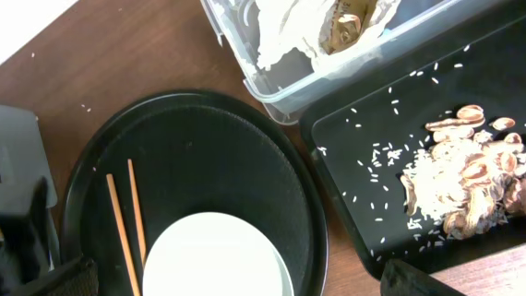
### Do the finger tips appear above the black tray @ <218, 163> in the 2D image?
no

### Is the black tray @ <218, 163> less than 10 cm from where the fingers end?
no

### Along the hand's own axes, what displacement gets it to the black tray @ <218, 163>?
2.5 cm left, 8.2 cm down, 26.3 cm forward

